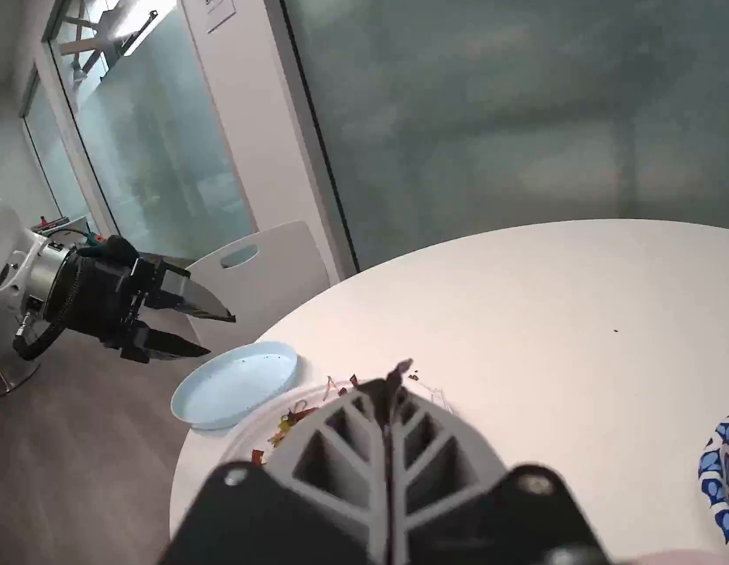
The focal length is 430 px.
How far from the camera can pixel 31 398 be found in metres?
2.59

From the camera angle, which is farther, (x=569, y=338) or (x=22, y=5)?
(x=22, y=5)

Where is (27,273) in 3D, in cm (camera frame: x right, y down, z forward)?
(-30.4, -0.7, 35.6)

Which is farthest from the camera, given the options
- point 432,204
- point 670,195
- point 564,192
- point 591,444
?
point 432,204

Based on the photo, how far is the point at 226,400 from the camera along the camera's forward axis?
0.58 metres

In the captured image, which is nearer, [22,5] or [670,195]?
[670,195]

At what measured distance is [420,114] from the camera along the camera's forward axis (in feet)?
3.65

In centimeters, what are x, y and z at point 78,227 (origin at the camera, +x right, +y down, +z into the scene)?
(-308.8, -58.7, 437.0)

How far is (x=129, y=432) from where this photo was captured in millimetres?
1956

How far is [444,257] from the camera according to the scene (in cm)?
85.0

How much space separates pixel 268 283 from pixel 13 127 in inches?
225.94

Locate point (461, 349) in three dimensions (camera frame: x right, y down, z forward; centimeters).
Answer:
(12.5, 8.7, 54.5)

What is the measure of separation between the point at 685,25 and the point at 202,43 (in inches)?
60.34

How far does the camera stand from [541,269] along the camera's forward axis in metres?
0.69

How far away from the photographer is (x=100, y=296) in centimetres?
39.1

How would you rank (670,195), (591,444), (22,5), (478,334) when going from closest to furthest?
(591,444) < (478,334) < (670,195) < (22,5)

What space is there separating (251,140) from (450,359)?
131.0cm

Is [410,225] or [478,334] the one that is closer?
[478,334]

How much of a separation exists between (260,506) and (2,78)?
6.65m

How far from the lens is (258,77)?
137.1 cm

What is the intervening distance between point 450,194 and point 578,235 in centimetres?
45.6

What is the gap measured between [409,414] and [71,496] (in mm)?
2137

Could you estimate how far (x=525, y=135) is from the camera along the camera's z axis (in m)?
0.95
